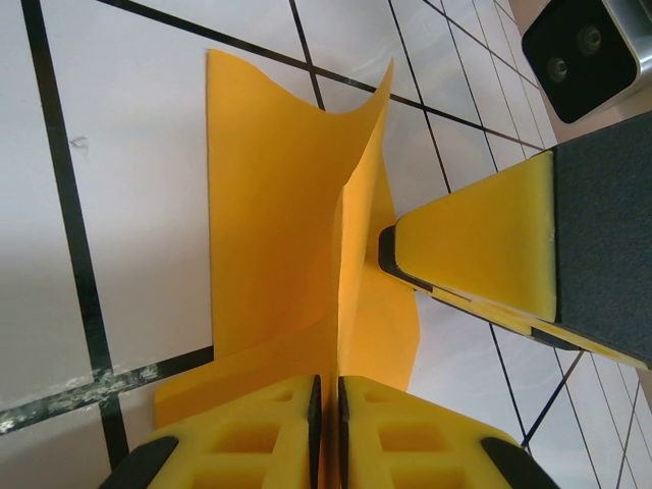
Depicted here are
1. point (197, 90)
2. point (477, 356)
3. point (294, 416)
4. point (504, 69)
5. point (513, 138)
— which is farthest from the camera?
point (504, 69)

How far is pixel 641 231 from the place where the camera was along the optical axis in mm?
77

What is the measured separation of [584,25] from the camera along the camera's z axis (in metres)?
0.13

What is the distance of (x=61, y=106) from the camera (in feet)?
0.30

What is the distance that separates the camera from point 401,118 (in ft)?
0.72

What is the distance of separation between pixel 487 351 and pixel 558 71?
0.459ft

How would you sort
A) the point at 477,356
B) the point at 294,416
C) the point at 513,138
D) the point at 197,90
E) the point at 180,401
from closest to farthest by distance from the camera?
the point at 294,416
the point at 180,401
the point at 197,90
the point at 477,356
the point at 513,138

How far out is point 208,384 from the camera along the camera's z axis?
0.10 m

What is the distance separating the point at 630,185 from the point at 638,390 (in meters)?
0.55

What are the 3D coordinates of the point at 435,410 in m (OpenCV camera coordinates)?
(0.020, 0.030, 0.073)

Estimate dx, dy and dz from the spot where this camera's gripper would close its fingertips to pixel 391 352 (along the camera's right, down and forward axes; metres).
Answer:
(0.025, 0.007, 0.062)

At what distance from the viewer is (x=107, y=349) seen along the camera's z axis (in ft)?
0.28

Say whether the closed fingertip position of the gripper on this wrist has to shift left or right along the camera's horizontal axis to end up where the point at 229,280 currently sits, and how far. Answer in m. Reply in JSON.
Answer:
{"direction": "left", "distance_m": 0.028}

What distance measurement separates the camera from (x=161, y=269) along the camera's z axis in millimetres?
100

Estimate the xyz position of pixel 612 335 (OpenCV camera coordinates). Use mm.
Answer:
(56, 17, 77)

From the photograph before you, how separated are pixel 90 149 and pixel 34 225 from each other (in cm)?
2.3

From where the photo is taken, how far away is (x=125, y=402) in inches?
3.39

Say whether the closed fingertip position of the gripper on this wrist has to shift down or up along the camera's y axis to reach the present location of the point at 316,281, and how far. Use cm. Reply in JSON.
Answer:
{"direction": "up", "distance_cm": 2.3}

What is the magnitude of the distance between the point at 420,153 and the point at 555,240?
0.498 ft

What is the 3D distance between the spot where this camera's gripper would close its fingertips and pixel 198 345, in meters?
0.04

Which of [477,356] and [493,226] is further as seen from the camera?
[477,356]

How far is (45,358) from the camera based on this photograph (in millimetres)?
78

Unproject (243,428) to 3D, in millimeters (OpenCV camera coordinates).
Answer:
(-14, 32, 71)

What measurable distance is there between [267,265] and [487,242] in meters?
0.06

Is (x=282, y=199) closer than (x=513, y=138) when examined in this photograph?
Yes

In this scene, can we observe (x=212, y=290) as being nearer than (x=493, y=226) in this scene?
No

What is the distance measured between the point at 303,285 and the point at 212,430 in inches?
2.64
